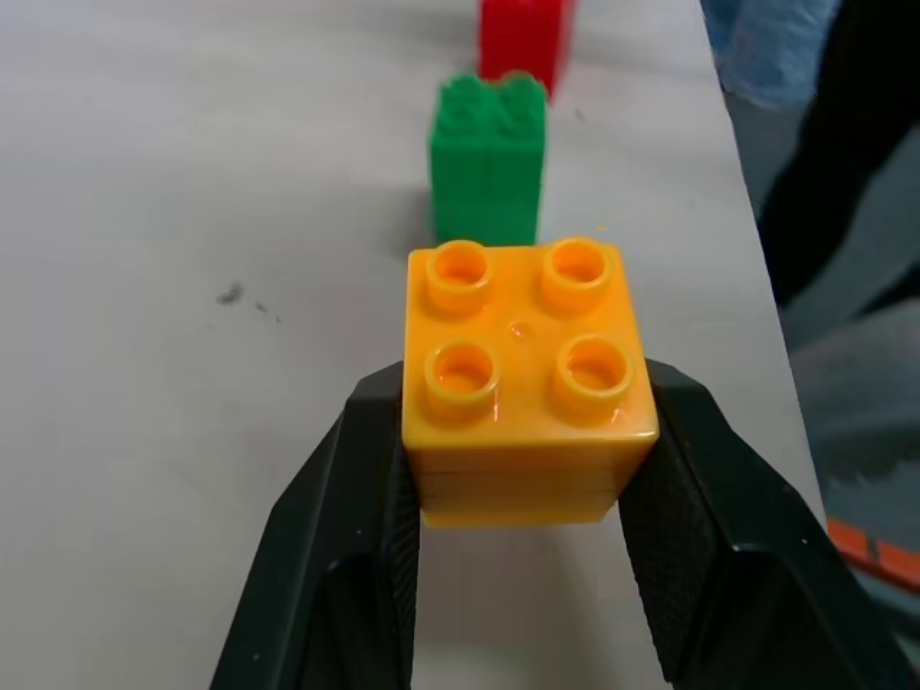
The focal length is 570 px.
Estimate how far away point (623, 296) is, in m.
0.08
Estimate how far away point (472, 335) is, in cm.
8.0
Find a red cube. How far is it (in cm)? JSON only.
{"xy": [525, 35], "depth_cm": 19.8}
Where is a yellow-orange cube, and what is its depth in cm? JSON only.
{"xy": [532, 420], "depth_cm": 7.3}
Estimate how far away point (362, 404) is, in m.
0.08
